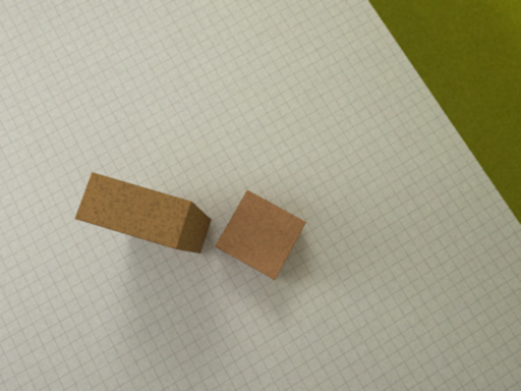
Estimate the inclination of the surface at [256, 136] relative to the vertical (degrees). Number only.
90

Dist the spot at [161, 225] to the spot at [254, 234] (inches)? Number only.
4.6

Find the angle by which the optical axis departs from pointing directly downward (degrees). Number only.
9

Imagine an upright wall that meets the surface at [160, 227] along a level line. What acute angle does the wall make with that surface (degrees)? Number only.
90

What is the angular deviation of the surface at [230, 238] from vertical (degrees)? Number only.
90

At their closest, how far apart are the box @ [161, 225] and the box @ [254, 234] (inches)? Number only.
0.7

